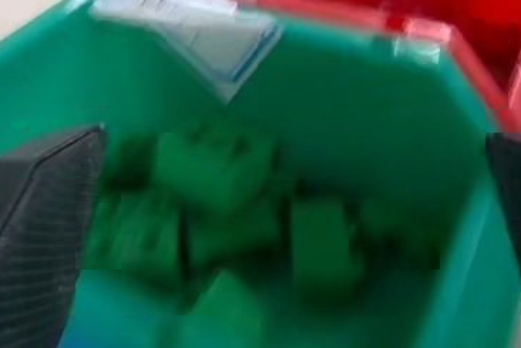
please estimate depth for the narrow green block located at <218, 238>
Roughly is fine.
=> Depth: 19 centimetres.
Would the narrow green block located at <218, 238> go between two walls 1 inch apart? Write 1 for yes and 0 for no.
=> 1
